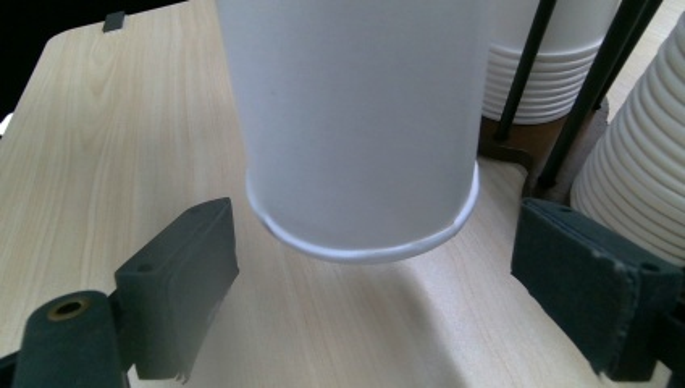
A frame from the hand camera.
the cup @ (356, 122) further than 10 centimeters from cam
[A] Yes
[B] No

B

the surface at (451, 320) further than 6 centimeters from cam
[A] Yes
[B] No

A

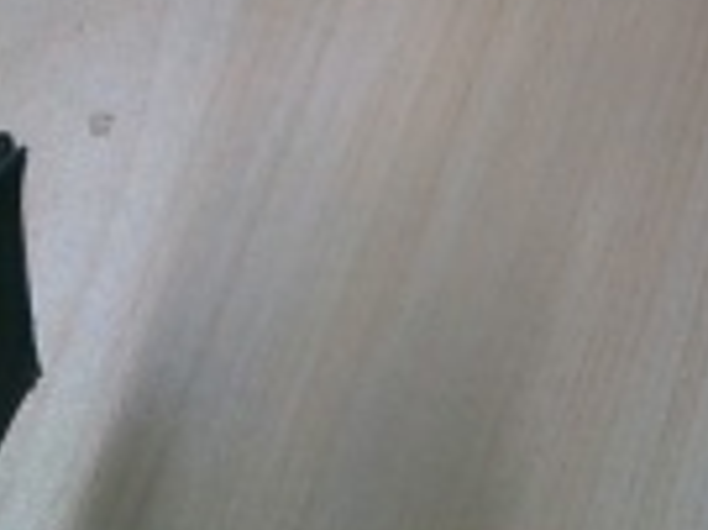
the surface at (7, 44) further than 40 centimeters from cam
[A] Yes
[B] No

B

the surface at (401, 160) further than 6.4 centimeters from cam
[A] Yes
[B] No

A

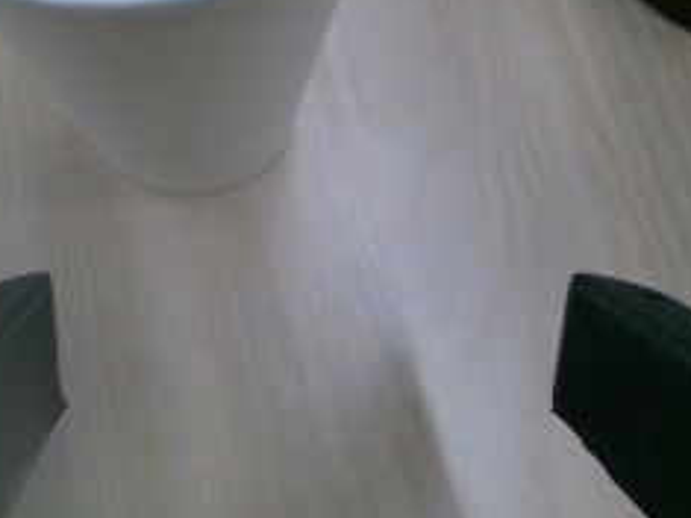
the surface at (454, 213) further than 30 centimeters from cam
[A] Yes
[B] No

B

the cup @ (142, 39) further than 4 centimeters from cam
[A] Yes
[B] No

A

